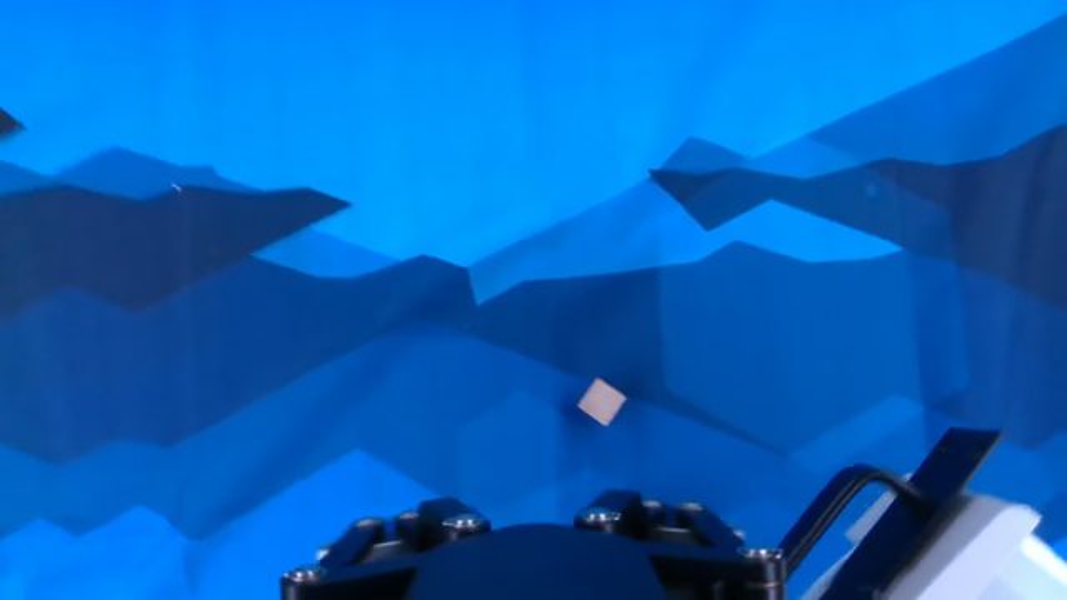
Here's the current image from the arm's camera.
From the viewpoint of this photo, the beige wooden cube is 42.7 cm away.
